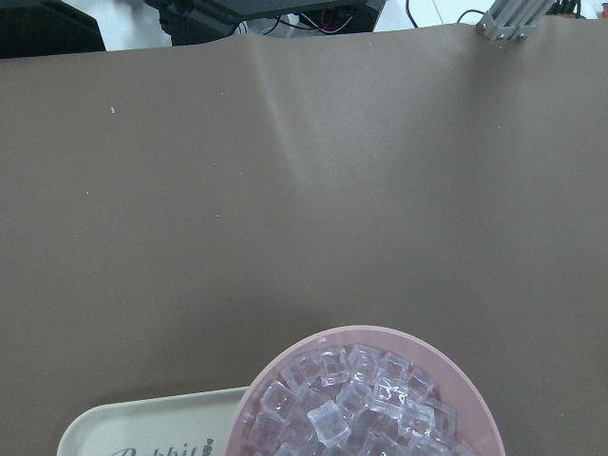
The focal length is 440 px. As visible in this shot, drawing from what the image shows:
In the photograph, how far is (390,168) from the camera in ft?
1.606

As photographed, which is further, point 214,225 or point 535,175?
point 535,175

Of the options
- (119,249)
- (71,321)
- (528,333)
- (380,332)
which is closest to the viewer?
(380,332)

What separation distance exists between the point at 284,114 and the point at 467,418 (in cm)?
34.4

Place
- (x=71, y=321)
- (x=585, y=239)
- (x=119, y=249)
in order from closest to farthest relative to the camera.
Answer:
(x=71, y=321), (x=119, y=249), (x=585, y=239)

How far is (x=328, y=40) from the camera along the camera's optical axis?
0.533m

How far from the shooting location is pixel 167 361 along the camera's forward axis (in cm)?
38.4

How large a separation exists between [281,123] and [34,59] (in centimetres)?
26.4

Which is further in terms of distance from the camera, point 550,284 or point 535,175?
point 535,175

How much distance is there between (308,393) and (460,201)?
278mm

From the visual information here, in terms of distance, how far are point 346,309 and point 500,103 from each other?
33.3 cm

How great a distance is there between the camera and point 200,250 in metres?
0.422

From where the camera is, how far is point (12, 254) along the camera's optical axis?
1.281ft

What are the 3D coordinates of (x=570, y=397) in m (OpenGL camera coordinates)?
(0.264, -0.166, -0.436)

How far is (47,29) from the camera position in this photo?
452 mm

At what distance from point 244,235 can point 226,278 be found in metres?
0.047

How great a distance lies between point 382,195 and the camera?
477 millimetres

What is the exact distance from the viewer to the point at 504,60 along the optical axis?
0.574 metres

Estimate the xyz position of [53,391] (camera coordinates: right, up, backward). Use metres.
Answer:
(-0.205, -0.132, -0.360)

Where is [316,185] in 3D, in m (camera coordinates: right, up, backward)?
(0.013, 0.048, -0.467)

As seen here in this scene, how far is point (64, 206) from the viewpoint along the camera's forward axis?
0.413 metres

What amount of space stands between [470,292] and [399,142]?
181 mm

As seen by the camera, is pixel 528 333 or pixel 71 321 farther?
pixel 528 333
